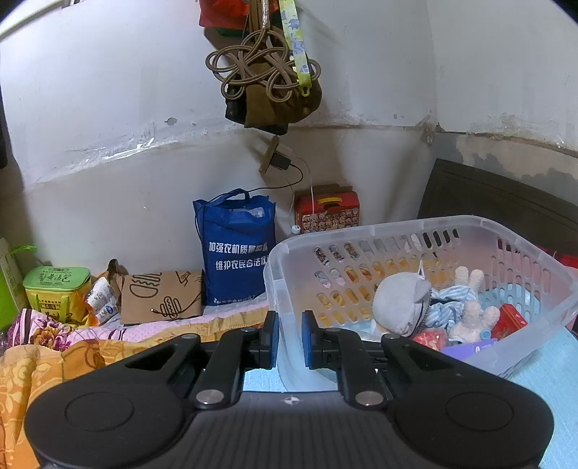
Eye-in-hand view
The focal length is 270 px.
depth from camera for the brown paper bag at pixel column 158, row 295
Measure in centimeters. About 86.0 cm
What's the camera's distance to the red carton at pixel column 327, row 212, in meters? About 1.023 m
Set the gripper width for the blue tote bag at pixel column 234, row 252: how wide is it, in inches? About 9.6 in
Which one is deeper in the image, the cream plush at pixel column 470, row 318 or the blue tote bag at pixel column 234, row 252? The blue tote bag
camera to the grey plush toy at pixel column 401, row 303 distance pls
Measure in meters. About 0.235 m
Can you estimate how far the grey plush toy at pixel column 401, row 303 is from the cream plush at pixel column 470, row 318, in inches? About 3.3 in
